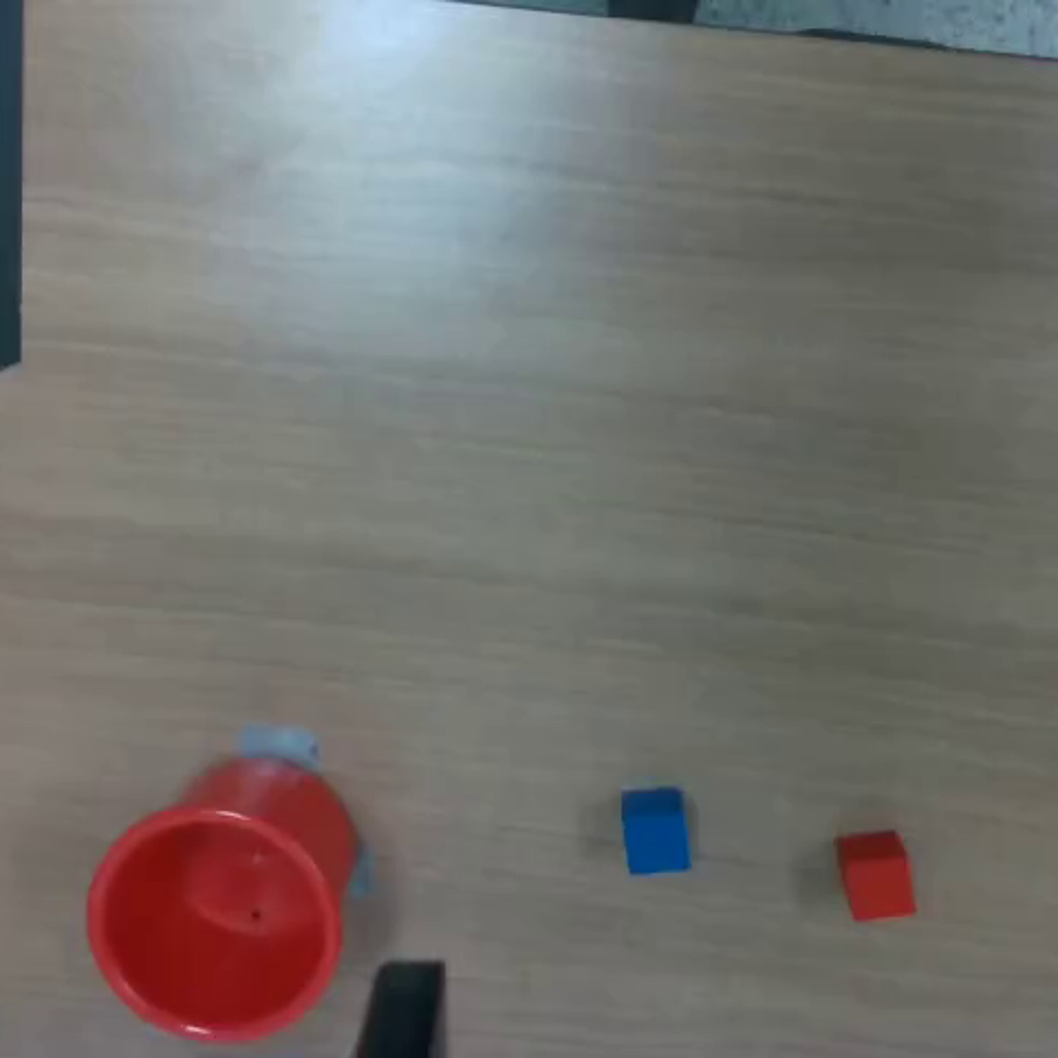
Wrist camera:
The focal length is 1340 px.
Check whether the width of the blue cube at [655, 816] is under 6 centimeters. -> yes
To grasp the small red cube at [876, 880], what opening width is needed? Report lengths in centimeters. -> My estimate is 2.6 centimeters.
